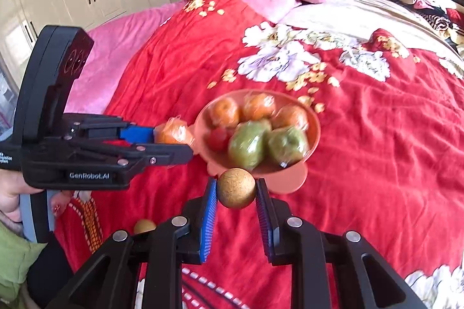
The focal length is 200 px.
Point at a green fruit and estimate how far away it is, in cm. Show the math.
Position in the image: (287, 143)
Opposite edges: (269, 152), (306, 137)
Span in the image = sqrt((306 - 269)^2 + (152 - 137)^2) = 40 px
True span ≈ 4.0 cm
Distance from the camera = focal length * true span / span in the image = 200 * 4.0 / 40 = 20.0 cm
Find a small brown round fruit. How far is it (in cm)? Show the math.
Position in the image: (235, 184)
Opposite edges: (236, 168), (236, 209)
Span in the image = 209 - 168 = 41 px
True span ≈ 2.5 cm
Distance from the camera = focal length * true span / span in the image = 200 * 2.5 / 41 = 12.2 cm
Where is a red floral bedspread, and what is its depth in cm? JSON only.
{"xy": [401, 165], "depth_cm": 15.6}
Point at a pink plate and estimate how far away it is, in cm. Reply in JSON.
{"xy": [282, 181], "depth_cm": 18.1}
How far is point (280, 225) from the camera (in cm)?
8.1
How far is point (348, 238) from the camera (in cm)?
6.4
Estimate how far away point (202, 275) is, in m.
0.14
